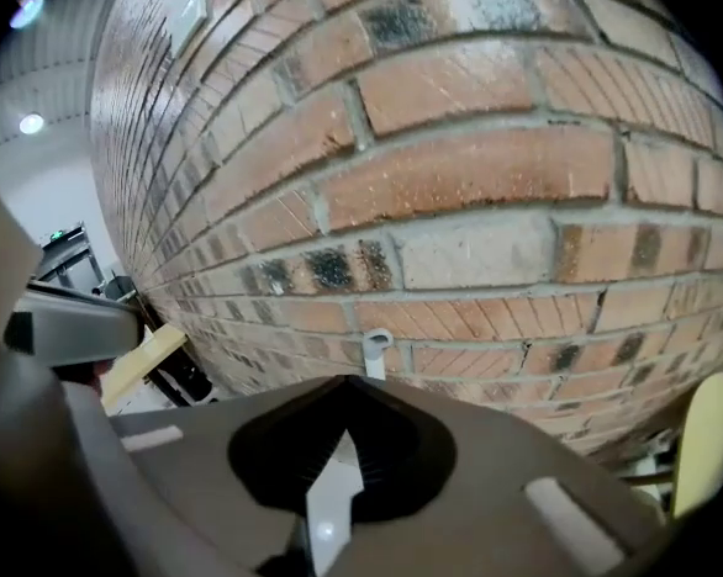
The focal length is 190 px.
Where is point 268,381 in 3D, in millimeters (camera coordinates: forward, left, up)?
(463, 263, -267)

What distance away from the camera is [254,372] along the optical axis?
0.475 meters

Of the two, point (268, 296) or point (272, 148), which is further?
point (268, 296)

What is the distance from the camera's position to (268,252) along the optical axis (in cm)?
20.5

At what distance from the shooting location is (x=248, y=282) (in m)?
0.255

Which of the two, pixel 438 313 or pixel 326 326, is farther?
pixel 326 326

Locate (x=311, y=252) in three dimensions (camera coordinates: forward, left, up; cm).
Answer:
(18.2, 5.0, 3.7)

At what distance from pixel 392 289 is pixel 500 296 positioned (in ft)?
0.305

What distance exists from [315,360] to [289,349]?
0.054m

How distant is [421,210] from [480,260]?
59mm

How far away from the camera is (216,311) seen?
369mm

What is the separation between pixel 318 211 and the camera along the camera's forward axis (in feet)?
0.508

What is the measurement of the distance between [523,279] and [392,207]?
11.7 cm

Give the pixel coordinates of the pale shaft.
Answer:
(328, 502)

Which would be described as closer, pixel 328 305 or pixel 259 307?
pixel 328 305

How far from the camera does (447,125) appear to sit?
90 millimetres

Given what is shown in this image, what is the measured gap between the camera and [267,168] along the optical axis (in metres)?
0.148

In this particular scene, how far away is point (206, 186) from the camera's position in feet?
0.619
